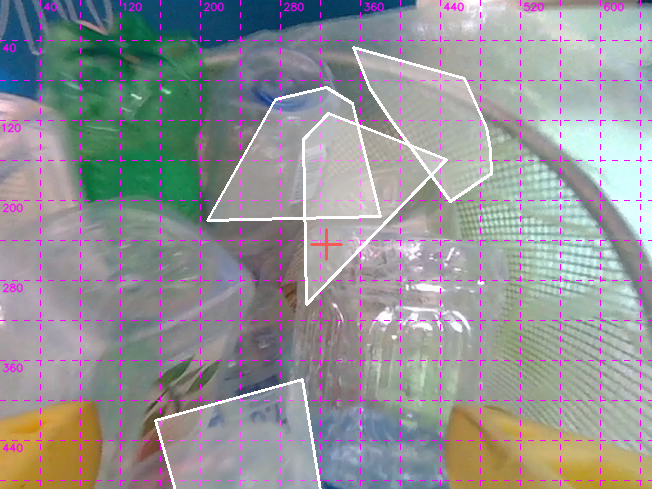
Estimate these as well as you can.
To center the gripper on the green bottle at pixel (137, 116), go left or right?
left
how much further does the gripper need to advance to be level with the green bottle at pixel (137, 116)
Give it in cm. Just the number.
10.4
